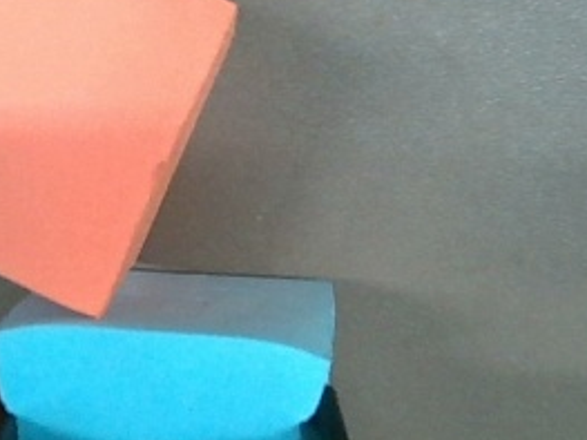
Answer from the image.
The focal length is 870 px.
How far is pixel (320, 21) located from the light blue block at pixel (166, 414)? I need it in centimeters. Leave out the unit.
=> 10.3
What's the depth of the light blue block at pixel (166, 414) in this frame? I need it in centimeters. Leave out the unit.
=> 14.5
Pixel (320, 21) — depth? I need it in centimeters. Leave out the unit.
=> 20.4
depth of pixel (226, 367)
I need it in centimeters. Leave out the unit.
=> 14.3
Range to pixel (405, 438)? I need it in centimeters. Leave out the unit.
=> 21.8
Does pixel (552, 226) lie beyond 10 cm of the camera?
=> Yes
